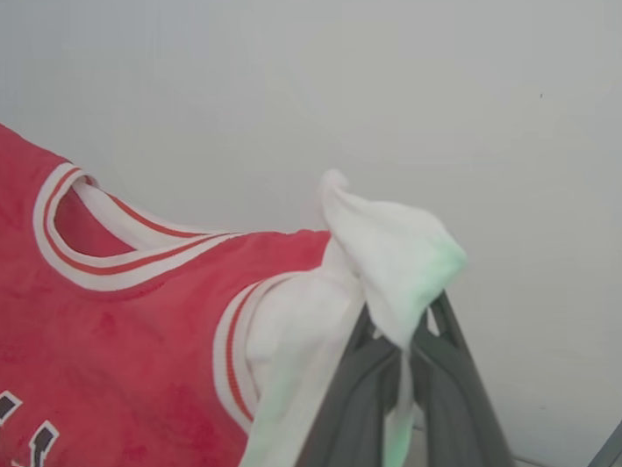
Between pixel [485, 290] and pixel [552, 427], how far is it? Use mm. roughly 260 millimeters
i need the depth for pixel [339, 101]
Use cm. roughly 44.1 centimeters
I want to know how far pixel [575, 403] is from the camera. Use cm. roughly 54.1 centimeters
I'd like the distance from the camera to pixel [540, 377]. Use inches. roughly 21.2 inches
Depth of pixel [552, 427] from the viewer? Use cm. roughly 58.0 centimeters
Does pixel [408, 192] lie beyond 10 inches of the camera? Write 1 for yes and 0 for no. 1
